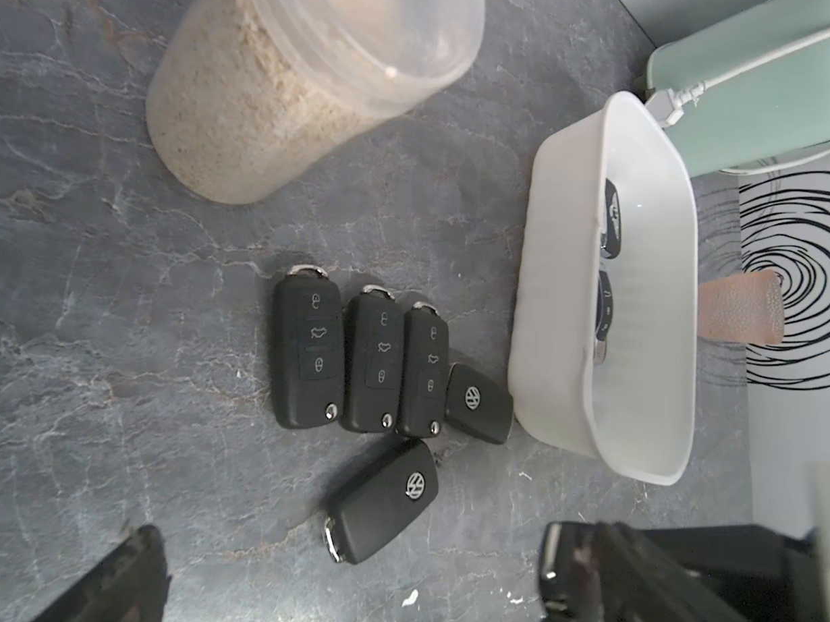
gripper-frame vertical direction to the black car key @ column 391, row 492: down
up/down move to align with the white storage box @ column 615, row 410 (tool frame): down: 6.8 inches
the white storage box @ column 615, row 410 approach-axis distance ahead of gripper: 9.3 inches
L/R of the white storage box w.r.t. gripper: right
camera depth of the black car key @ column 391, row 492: 8.8 inches
